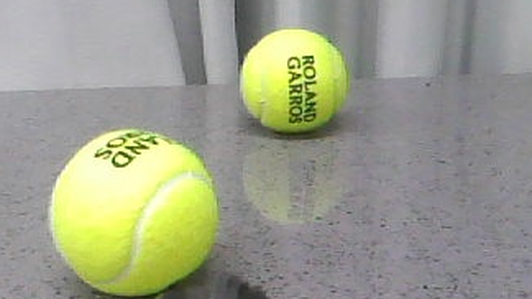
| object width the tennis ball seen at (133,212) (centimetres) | 6.6 |
